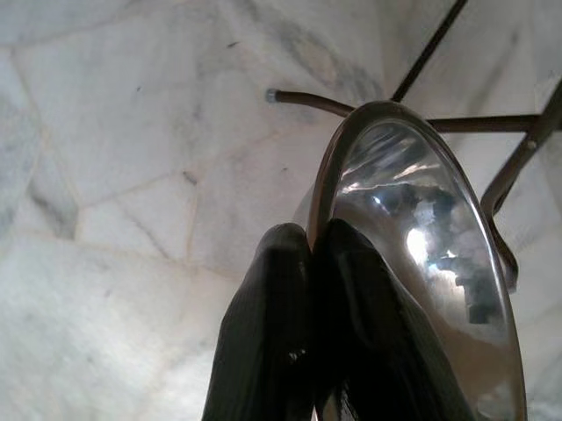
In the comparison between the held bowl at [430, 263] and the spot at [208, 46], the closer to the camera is the held bowl at [430, 263].
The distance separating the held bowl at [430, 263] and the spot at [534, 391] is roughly 825 millimetres.
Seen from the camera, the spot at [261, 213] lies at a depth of 680 millimetres.
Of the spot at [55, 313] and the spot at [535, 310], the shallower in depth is the spot at [55, 313].
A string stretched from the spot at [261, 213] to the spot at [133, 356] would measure 340 millimetres.
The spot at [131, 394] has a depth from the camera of 618 millimetres.
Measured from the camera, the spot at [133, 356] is 623 millimetres away.
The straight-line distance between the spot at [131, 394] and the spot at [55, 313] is 192 millimetres.
